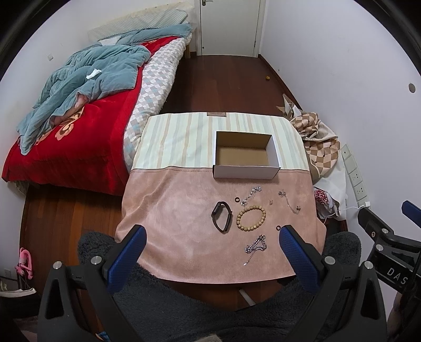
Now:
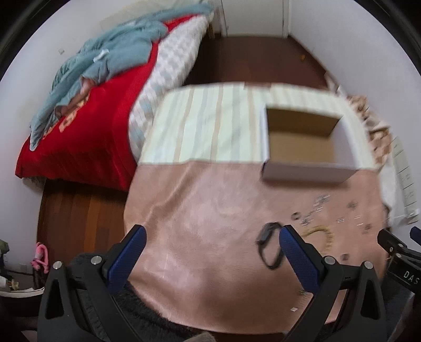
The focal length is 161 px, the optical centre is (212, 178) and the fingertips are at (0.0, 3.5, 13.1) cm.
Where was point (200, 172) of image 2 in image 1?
[175, 173]
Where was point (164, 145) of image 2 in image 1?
[149, 156]
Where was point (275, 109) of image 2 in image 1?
[223, 133]
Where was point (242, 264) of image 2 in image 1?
[203, 230]
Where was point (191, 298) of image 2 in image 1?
[171, 256]
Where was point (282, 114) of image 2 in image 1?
[229, 134]
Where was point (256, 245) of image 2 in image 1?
[211, 217]
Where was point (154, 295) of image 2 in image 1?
[145, 257]
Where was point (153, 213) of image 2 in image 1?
[145, 200]
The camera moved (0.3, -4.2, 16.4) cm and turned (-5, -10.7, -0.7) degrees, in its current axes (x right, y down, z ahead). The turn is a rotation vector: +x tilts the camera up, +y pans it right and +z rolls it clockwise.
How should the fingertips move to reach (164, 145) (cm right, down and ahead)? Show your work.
In image 1: (149, 156)
Lens distortion: too large to triangulate
Depth by eye ≈ 34.0 cm
Right of the camera ≈ -10.6 cm
Down from the camera ≈ -7.4 cm
Offset = (right, down, depth) - fingertips = (-10.6, -7.4, 34.0) - (0.0, 3.5, 13.1) = (-10.6, -10.9, 20.9) cm
Between the fingers? no
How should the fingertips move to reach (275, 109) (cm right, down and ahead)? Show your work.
In image 1: (223, 133)
Lens distortion: too large to triangulate
Depth by eye ≈ 26.1 cm
Right of the camera ≈ 11.7 cm
Down from the camera ≈ -12.8 cm
Offset = (right, down, depth) - fingertips = (11.7, -12.8, 26.1) - (0.0, 3.5, 13.1) = (11.7, -16.3, 13.0) cm
Between the fingers? no
